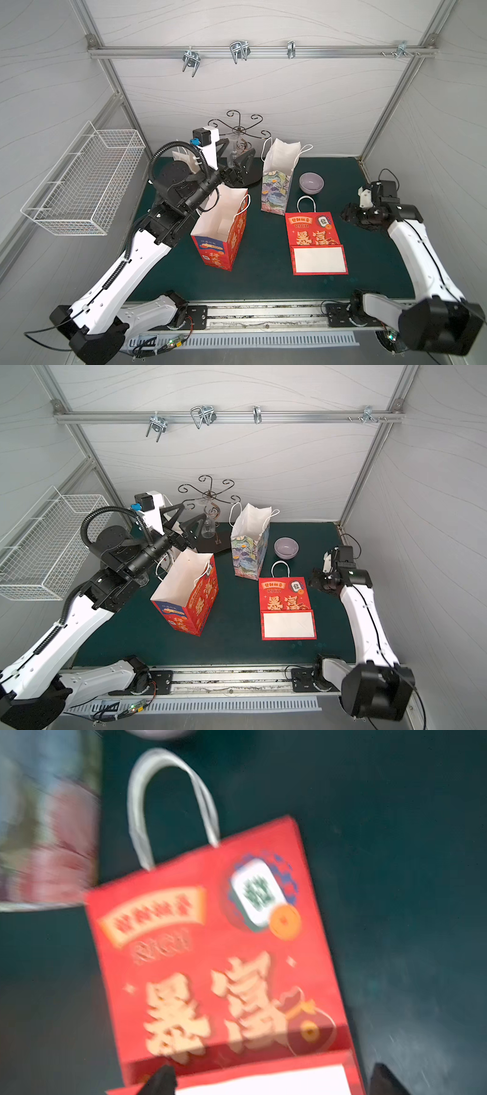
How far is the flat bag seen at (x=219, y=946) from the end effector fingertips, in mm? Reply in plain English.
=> Distance from the claw tips to the flat bag seen at (x=219, y=946) is estimated at 177mm.
